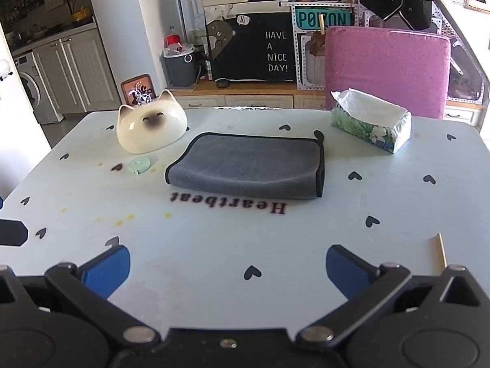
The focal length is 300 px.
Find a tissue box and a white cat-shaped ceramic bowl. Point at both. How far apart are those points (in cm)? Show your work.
Tissue box: at (362, 115), depth ≈ 58.6 cm
White cat-shaped ceramic bowl: at (146, 128), depth ≈ 67.3 cm
Gap across the image ≈ 47.3 cm
Depth gap = 67.3 - 58.6 = 8.7 cm
Total distance = √(gap across the image² + depth gap²) = √(47.3² + 8.7²) = 48.1 cm
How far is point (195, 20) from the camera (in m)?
2.297
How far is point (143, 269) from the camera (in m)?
0.451
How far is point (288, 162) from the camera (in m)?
0.591
